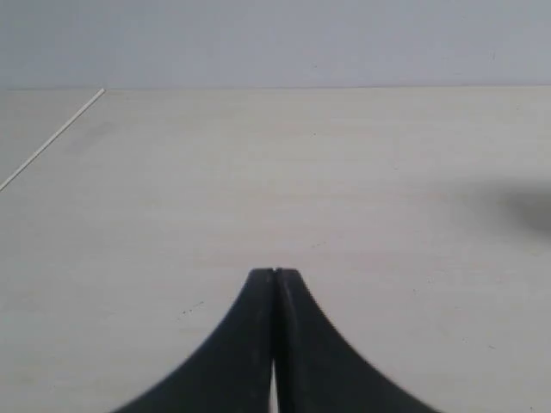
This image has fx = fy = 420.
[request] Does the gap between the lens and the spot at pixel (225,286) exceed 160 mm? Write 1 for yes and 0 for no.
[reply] 1
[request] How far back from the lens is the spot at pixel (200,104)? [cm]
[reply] 64.1 cm
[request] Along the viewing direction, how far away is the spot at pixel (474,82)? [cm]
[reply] 63.2 cm
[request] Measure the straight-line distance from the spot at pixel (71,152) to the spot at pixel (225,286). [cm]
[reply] 31.8 cm
